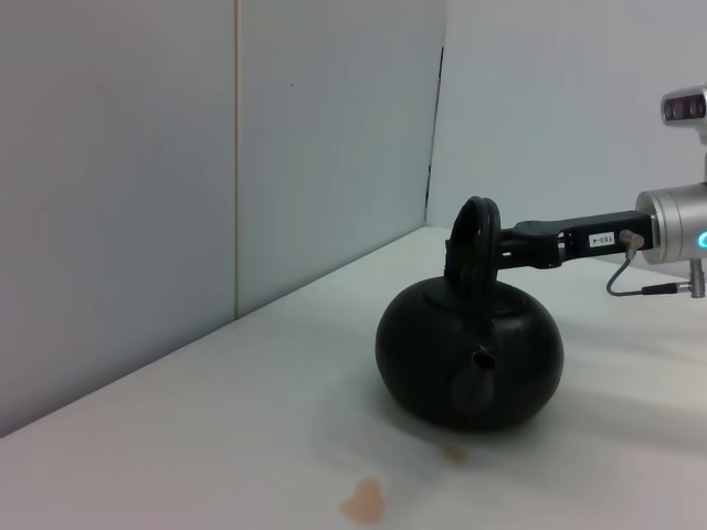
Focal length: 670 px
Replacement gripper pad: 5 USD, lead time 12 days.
Input: Okay, the point at <412, 205> versus the spout at <475, 382>: which one's closer to the camera?
Output: The spout at <475, 382>
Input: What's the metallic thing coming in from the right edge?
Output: It's part of a robot arm with a black gripper on its end.
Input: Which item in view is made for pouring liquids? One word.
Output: Kettle
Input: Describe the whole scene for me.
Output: A round black kettle sits on a white surface, with a robot arm's gripper reaching in from the right to its handle. Plain grey-white panels stand behind and to the left, and there are a couple of brownish spots on the surface in front.
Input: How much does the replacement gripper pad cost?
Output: The replacement gripper pad costs 5 USD.
